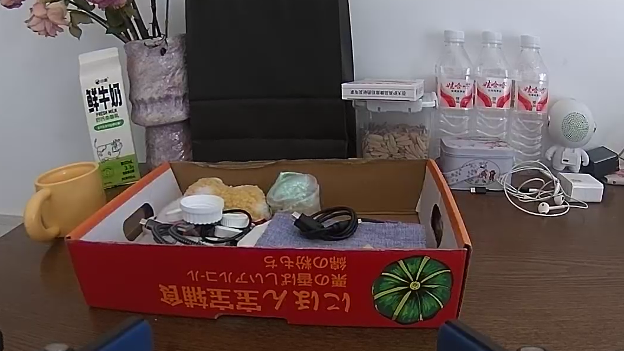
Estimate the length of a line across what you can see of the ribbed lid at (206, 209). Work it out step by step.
True size ≈ 3.9 cm
Edge pixels: (180, 209), (223, 209)
Size in the image = 223 − 180 = 43 px
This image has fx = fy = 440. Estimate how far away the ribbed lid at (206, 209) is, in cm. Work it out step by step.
Depth = focal length × true size ÷ size in the image = 440 × 3.9 ÷ 43 = 39.9 cm
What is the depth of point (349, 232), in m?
0.383
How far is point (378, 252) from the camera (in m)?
0.299
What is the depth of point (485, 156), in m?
0.574
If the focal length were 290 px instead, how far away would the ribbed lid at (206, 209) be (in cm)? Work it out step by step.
Depth = focal length × true size ÷ size in the image = 290 × 3.9 ÷ 43 = 26.3 cm
